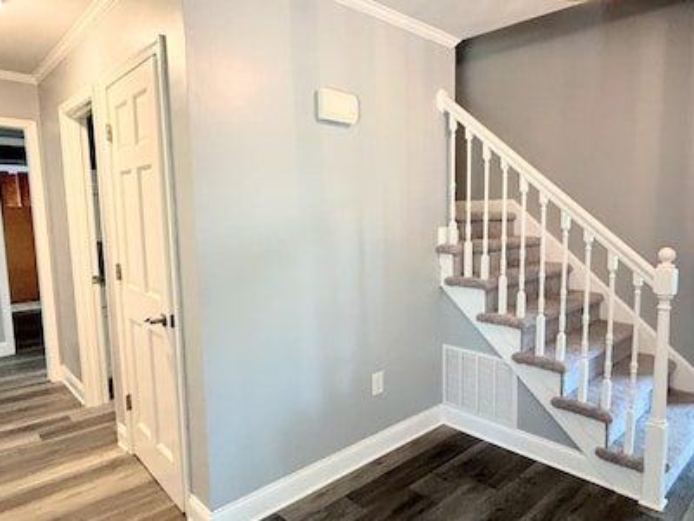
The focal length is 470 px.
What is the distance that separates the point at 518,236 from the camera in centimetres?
328

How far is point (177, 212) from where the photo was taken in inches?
78.7

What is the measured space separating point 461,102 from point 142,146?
8.17 feet

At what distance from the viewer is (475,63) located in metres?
3.55

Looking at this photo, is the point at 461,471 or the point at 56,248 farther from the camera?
the point at 56,248

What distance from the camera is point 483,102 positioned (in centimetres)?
351

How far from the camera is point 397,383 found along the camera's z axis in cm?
266

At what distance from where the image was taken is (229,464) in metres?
2.04

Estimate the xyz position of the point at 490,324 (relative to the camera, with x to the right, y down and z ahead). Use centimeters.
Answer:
(83, 36, 255)

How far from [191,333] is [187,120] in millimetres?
827

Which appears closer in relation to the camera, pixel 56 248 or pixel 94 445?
pixel 94 445

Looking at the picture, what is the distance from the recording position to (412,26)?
254 cm

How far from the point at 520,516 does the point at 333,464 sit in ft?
3.04

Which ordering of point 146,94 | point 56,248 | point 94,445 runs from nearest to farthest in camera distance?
point 146,94, point 94,445, point 56,248

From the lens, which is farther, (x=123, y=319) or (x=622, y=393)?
(x=123, y=319)

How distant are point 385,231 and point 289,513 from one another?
1418mm

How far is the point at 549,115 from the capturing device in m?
3.13

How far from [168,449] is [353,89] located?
1.92 m

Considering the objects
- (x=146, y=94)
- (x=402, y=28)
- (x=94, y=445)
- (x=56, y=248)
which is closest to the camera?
(x=146, y=94)

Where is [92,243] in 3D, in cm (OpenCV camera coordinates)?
(-165, -11, 343)

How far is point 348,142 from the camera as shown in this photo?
2308mm

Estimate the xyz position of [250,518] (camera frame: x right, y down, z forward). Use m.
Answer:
(-0.40, 1.12, 2.11)

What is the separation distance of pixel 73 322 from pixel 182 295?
218 centimetres
